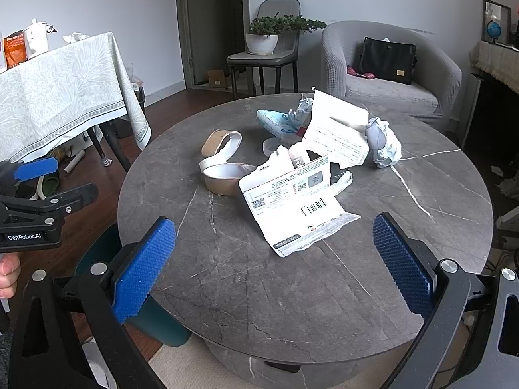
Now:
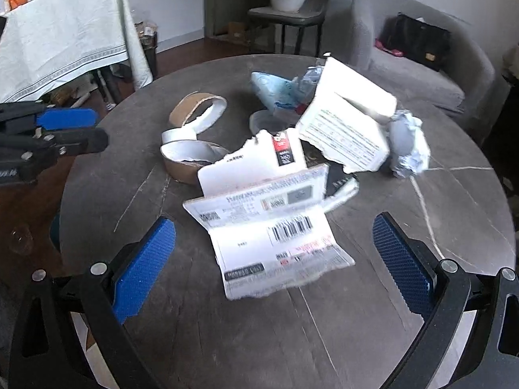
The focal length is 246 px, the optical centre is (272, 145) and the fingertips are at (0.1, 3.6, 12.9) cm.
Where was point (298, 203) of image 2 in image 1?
[315, 186]
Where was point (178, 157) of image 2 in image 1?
[219, 175]
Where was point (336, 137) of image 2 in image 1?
[330, 144]
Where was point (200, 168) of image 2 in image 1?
[240, 179]
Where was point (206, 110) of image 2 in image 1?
[227, 143]
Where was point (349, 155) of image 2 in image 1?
[342, 155]
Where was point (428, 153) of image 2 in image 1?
[400, 146]
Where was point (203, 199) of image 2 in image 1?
[255, 188]
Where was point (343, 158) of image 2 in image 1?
[338, 158]
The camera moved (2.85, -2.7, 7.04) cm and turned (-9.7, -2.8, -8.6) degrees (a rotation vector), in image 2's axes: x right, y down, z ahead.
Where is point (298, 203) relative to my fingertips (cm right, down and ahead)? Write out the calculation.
In image 1: (315, 186)
Lens distortion: small
With the camera's turn undone = (315, 186) rotated by (9.7, 2.8, 8.6) degrees = (323, 151)
Shift in y = 151 - 203 = -52 px
Pixels from centre = 151 - 145 = 6 px
Depth = (focal length * move down - pixels from centre * move ahead) / shift = (246 * (-2.7) - 6 * 7.04) / (-52) = (-664.2 - 42.24) / (-52) = -706.44 / (-52) = 13.6 cm
Right of the camera = (x - centre x) * depth / focal length = (298 - 272) * 13.6 / 246 = 1.4 cm
Down from the camera = (y - centre y) * depth / focal length = (203 - 145) * 13.6 / 246 = 3.2 cm
From the fingertips = (right, down, depth) - fingertips = (1.4, 3.2, 13.6) - (0.1, 3.6, 12.9) = (1.3, -0.4, 0.7) cm
Would closing now pinch that exact spot? maybe
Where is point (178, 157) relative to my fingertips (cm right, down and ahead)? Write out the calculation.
In image 1: (219, 175)
Lens distortion: small
With the camera's turn undone = (219, 175) rotated by (9.7, 2.8, 8.6) degrees = (231, 126)
Shift in x = 231 - 178 = 53 px
Pixels from centre = 231 - 272 = -41 px
Depth = (focal length * move right - pixels from centre * move ahead) / shift = (246 * 2.85 - (-41) * 7.04) / 53 = (701.1 - (-288.64)) / 53 = 989.74 / 53 = 18.7 cm
Right of the camera ≈ -7.5 cm
Down from the camera ≈ 1.0 cm
From the fingertips = (right, down, depth) - fingertips = (-7.5, 1.0, 18.7) - (0.1, 3.6, 12.9) = (-7.6, -2.6, 5.8) cm
Would closing now pinch that exact spot? no
